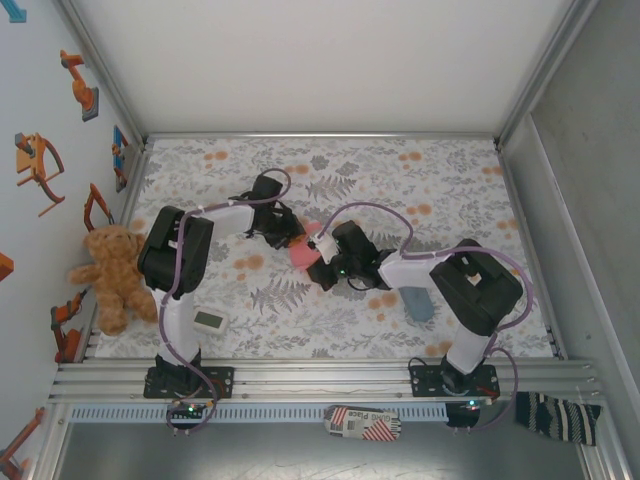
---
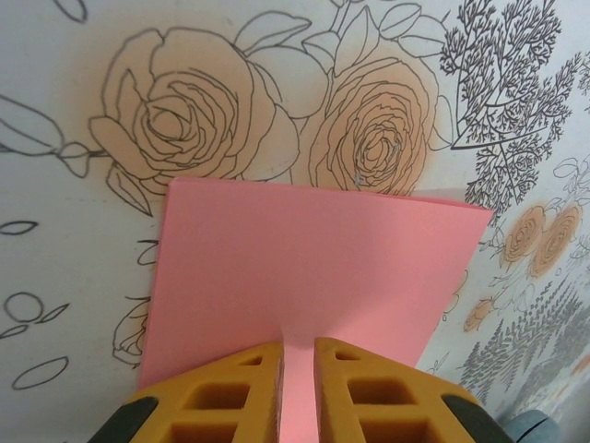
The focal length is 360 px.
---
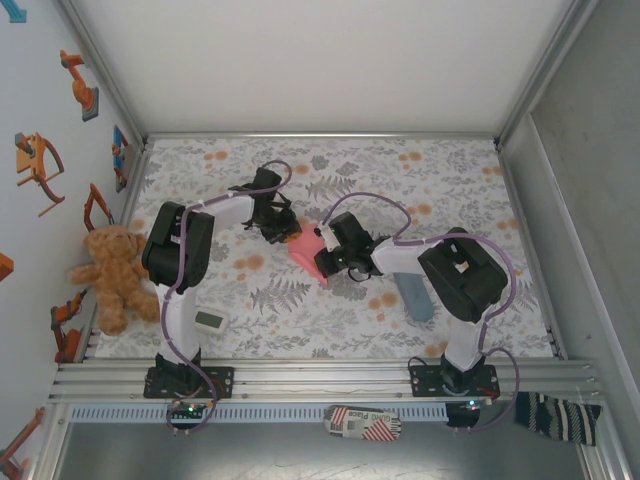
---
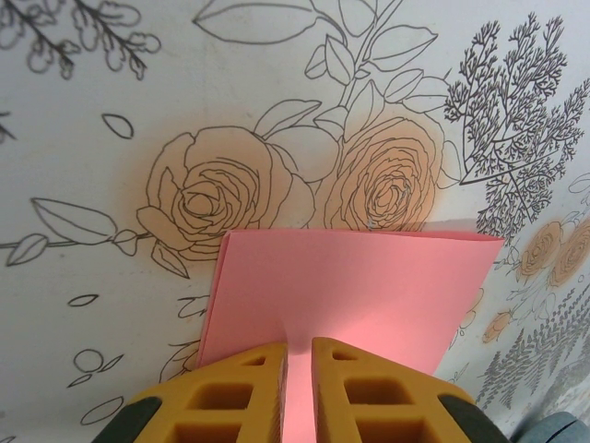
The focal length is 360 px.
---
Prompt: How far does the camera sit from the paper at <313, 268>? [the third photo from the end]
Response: Approximately 8.6 centimeters

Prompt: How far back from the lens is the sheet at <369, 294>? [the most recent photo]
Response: Approximately 10.0 centimeters

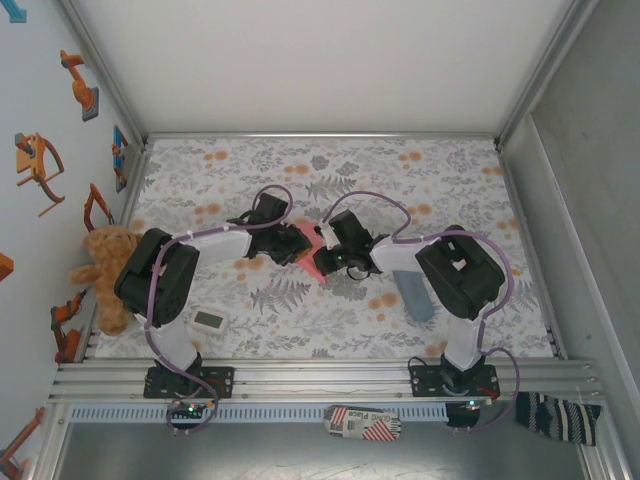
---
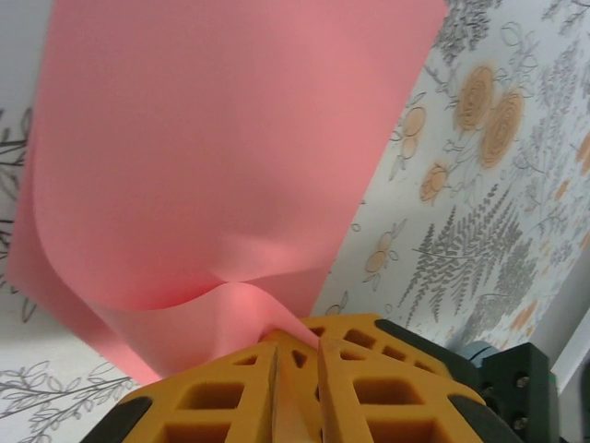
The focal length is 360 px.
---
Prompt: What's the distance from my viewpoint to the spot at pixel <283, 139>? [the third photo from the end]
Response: Approximately 6.7 centimeters

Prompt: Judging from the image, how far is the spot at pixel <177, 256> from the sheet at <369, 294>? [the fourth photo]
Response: Approximately 5.6 centimeters

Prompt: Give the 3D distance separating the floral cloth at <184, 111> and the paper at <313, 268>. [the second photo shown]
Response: Approximately 4.7 centimeters

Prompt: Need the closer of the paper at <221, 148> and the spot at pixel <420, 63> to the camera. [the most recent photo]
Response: The paper at <221, 148>

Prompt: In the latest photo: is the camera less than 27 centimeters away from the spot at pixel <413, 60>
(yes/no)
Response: Yes

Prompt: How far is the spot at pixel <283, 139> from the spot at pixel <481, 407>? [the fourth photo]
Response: Approximately 21.6 centimeters

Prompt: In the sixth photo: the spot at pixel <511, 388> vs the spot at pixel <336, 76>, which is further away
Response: The spot at pixel <511, 388>

